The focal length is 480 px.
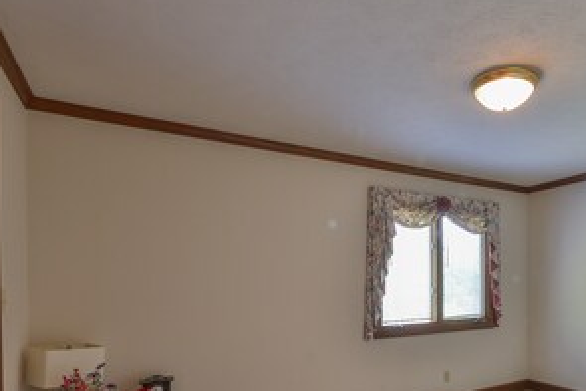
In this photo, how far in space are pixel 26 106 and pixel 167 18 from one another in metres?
1.49

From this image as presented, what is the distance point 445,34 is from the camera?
7.30 feet

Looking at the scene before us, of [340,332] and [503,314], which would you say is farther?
[503,314]

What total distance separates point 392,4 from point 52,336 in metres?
2.76

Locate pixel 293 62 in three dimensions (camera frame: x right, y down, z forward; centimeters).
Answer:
(5, -64, 266)

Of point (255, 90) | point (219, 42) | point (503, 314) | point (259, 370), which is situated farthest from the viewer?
point (503, 314)

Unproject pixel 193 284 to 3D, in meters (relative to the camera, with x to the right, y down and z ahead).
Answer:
(-0.65, 0.67, 3.65)

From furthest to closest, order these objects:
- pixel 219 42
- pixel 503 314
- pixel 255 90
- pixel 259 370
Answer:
pixel 503 314
pixel 259 370
pixel 255 90
pixel 219 42

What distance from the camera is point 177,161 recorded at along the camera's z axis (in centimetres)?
377

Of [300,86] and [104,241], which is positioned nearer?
[300,86]

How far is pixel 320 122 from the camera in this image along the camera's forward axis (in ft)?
11.5

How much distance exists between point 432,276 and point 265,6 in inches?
126

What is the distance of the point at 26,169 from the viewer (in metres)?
3.44

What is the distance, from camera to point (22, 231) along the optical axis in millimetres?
3249

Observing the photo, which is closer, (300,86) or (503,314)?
(300,86)

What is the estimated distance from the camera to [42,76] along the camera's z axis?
3.19 metres

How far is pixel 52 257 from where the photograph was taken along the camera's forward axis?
338 cm

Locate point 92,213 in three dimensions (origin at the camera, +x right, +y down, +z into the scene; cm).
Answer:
(-119, 17, 350)

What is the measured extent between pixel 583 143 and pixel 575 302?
1.83 meters

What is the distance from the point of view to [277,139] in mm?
3991

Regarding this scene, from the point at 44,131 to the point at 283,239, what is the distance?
1.61 meters

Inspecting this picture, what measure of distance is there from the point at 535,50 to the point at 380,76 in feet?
2.67

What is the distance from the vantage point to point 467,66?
248cm
